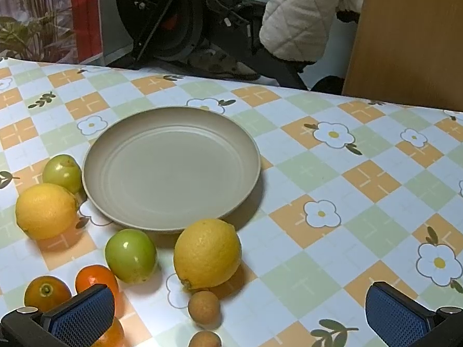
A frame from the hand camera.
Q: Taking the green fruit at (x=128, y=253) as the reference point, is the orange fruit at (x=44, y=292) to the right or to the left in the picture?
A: left
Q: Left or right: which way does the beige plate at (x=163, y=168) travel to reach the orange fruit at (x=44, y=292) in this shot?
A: left
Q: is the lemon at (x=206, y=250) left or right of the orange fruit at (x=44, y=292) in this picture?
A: right
